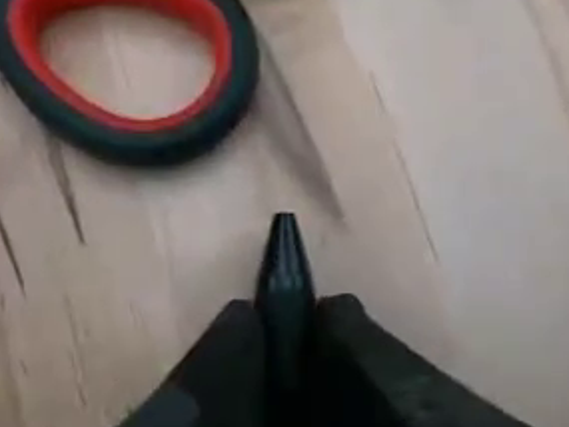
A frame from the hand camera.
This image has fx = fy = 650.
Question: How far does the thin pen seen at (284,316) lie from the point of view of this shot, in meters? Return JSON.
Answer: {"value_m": 0.091}

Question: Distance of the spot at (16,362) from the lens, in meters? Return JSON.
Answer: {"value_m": 0.091}

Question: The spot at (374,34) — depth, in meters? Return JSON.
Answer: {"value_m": 0.104}

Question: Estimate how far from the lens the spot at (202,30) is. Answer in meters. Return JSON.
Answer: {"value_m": 0.101}

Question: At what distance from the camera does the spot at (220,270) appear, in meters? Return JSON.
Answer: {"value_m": 0.096}

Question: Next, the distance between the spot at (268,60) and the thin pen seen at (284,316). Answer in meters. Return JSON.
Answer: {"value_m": 0.040}

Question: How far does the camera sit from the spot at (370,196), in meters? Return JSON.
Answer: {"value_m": 0.099}

